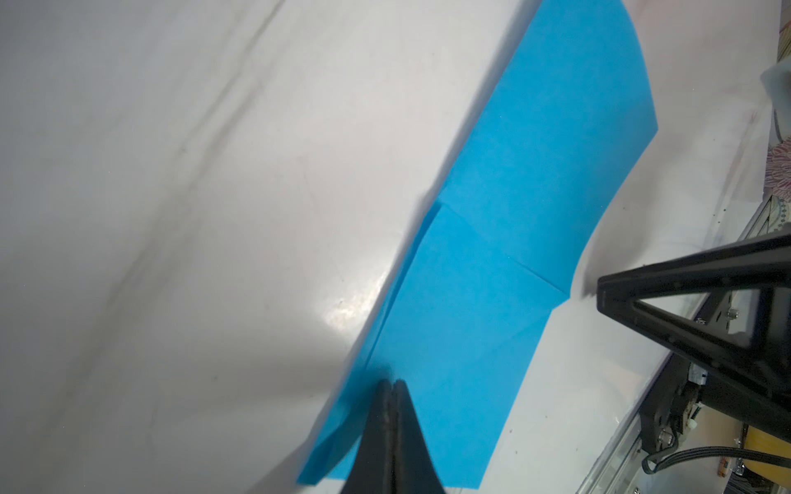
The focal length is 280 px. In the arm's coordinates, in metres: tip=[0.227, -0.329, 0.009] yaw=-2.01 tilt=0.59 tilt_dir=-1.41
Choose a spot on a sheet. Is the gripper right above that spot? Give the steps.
Sheet: pixel (493, 256)
Going straight down, the gripper lands at: (383, 393)
Offset right in the picture ~ 0.048 m
Offset up in the picture ~ 0.042 m
Picture right, in the arm's axes = (cos(yaw), sin(yaw)) = (cos(-2.01), sin(-2.01)) = (-0.425, -0.905)
Picture up, in the arm's axes = (-sin(yaw), cos(yaw)) = (0.905, -0.425)
Move = offset right * picture right + offset up * picture up = 0.048 * (-0.425, -0.905) + 0.042 * (0.905, -0.425) = (0.018, -0.061) m
Target = tip + move = (0.227, -0.329) + (0.018, -0.061) = (0.245, -0.390) m
Length of the move = sqrt(0.018**2 + (-0.061)**2) = 0.064 m
Lined up (within 0.02 m)? 0.064 >= 0.02, so no
